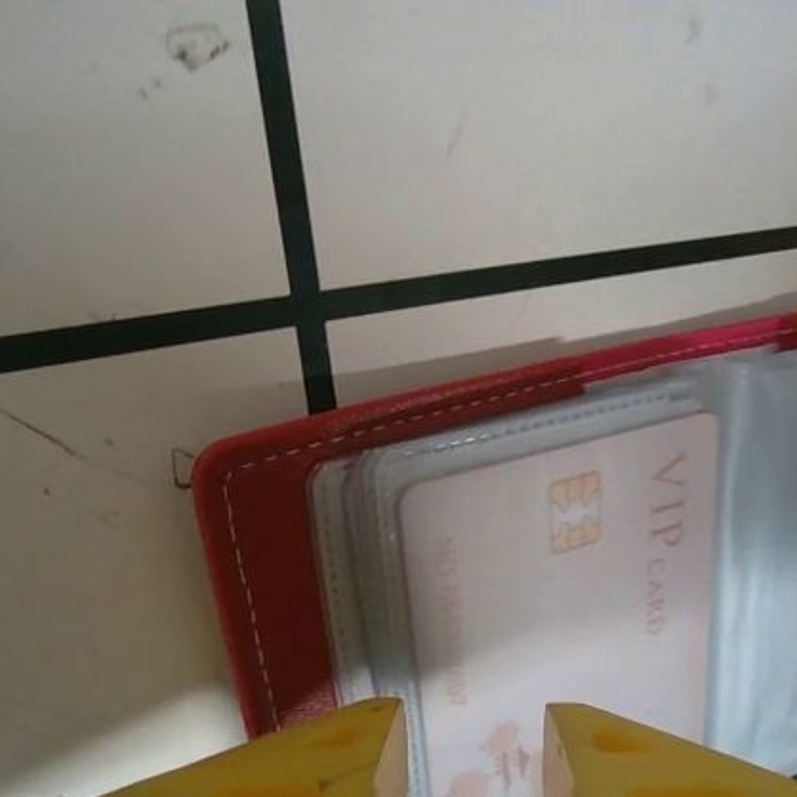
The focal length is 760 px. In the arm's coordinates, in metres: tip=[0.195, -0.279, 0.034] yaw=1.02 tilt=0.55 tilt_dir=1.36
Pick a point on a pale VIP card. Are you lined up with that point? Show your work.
Pale VIP card: at (584, 593)
Going straight down, the gripper lands at: (440, 697)
Error right in the image ≈ 0.022 m
Error up in the image ≈ 0.012 m
Image right, in the arm's axes = (cos(yaw), sin(yaw)) = (cos(1.02), sin(1.02)) = (0.523, 0.852)
Image up, in the arm's axes = (-sin(yaw), cos(yaw)) = (-0.852, 0.523)
Move = error right × image right + error up × image up = 0.022 × (0.523, 0.852) + 0.012 × (-0.852, 0.523) = (0.001, 0.025) m
New position = tip + move = (0.195, -0.279) + (0.001, 0.025) = (0.196, -0.254) m
Length of the move = √(0.001² + 0.025²) = 0.025 m
Lined up (within 0.02 m)? 0.025 ≥ 0.02, so no
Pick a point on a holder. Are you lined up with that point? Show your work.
Holder: at (271, 574)
Going straight down, the gripper lands at: (440, 697)
Error right in the image ≈ -0.019 m
Error up in the image ≈ 0.020 m
Image right, in the arm's axes = (cos(yaw), sin(yaw)) = (cos(1.02), sin(1.02)) = (0.523, 0.852)
Image up, in the arm's axes = (-sin(yaw), cos(yaw)) = (-0.852, 0.523)
Move = error right × image right + error up × image up = -0.019 × (0.523, 0.852) + 0.020 × (-0.852, 0.523) = (-0.027, -0.006) m
New position = tip + move = (0.195, -0.279) + (-0.027, -0.006) = (0.168, -0.285) m
Length of the move = √((-0.027)² + (-0.006)²) = 0.028 m
Lined up (within 0.02 m)? 0.028 ≥ 0.02, so no
